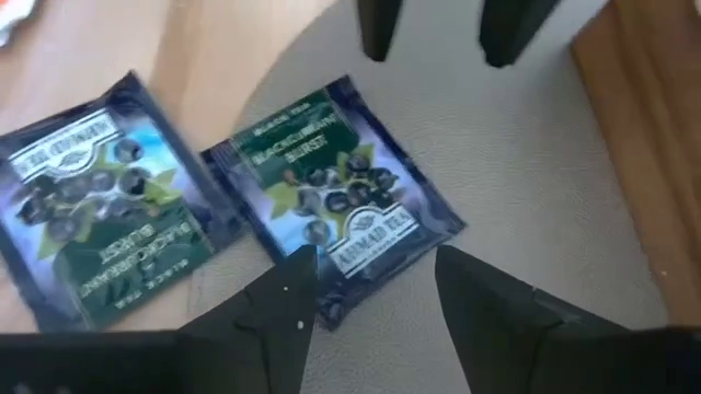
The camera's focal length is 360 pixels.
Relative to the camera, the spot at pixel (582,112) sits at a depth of 0.162 metres.
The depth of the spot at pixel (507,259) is 0.133 metres.
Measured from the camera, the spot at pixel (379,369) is 0.115 metres away.
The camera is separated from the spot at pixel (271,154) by 0.132 metres.
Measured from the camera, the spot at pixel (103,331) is 0.108 metres away.
